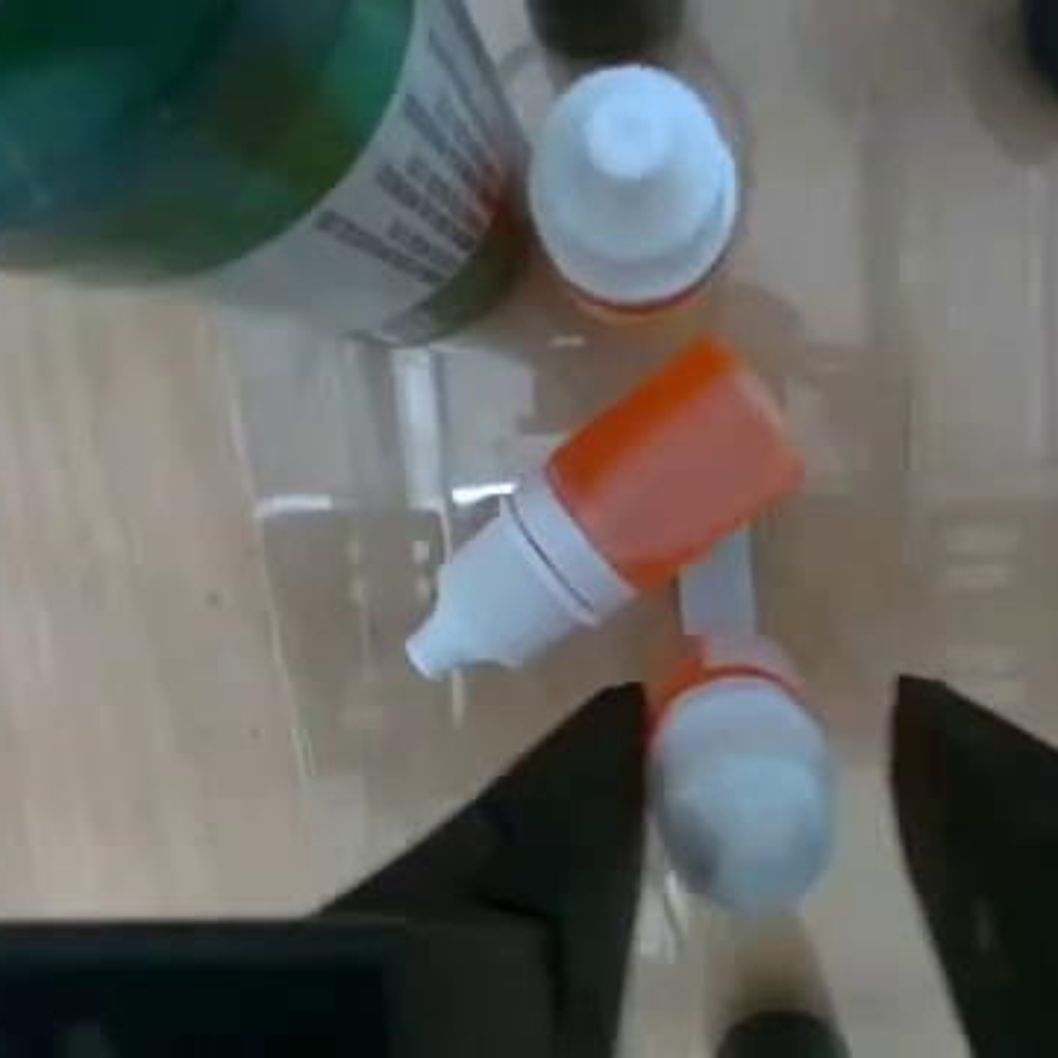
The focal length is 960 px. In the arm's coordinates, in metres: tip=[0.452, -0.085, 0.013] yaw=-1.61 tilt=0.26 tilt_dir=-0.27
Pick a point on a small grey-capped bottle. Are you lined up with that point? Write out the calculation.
Small grey-capped bottle: pixel (739, 789)
Where the gripper would land: (759, 705)
Gap right in the picture ≈ -0.005 m
Gap up in the picture ≈ 0.000 m
Picture right, in the arm's axes = (cos(yaw), sin(yaw)) = (cos(-1.61), sin(-1.61)) = (-0.039, -0.999)
Picture up, in the arm's axes = (-sin(yaw), cos(yaw)) = (0.999, -0.039)
Move = gap right × picture right + gap up × picture up = -0.005 × (-0.039, -0.999) + 0.000 × (0.999, -0.039) = (0.000, 0.005) m
Goal = tip + move = (0.452, -0.085) + (0.000, 0.005) = (0.452, -0.080) m
Distance to move = √(0.000² + 0.005²) = 0.005 m
Lined up (within 0.02 m)? 0.005 < 0.02, so yes
